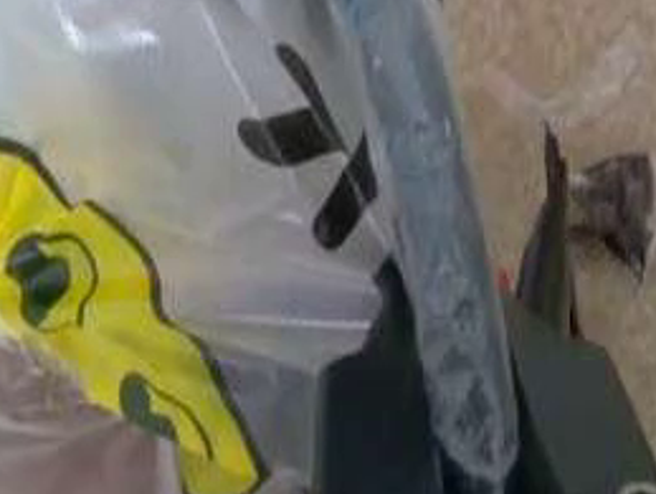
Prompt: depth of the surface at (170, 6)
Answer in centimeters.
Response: 13.8

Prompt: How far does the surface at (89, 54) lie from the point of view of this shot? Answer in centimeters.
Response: 14.5

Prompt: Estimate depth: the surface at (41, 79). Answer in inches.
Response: 5.9

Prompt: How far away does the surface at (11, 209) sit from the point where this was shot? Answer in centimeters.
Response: 15.5

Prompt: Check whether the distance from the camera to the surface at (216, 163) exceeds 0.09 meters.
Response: yes

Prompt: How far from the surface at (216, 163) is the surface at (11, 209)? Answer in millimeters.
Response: 42

